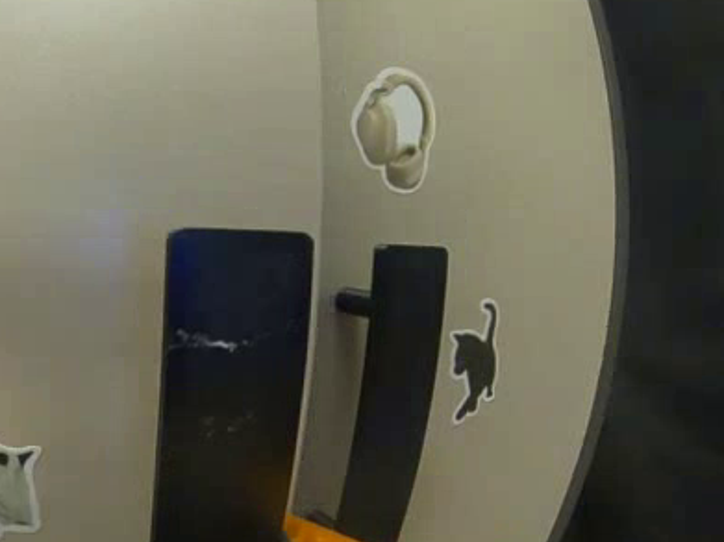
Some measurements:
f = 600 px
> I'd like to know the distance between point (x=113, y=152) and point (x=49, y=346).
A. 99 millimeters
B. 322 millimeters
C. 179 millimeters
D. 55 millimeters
D.
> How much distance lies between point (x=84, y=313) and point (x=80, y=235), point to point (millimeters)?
21 millimeters
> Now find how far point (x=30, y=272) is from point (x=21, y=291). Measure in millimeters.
5 millimeters
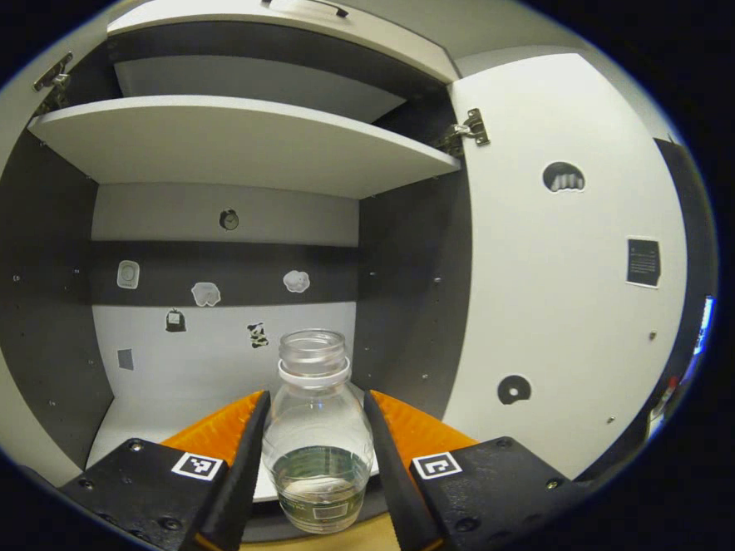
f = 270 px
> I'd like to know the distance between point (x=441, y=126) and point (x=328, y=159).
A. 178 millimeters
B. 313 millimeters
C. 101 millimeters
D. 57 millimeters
A.
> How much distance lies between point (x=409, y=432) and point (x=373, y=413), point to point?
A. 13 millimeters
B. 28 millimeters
B.
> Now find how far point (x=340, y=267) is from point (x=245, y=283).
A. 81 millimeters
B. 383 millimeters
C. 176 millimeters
C.
